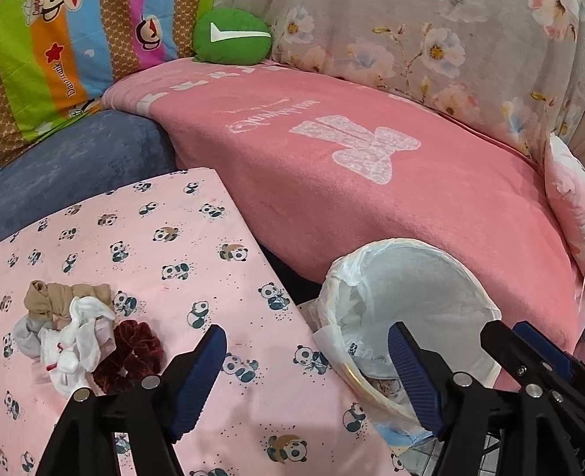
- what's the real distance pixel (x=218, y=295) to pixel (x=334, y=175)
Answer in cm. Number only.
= 24.6
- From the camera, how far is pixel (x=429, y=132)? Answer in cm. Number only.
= 60.5
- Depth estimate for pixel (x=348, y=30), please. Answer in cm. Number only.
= 74.7
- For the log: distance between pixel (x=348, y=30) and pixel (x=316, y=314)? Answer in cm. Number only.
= 97.7
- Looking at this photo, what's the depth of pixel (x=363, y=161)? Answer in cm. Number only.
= 42.7
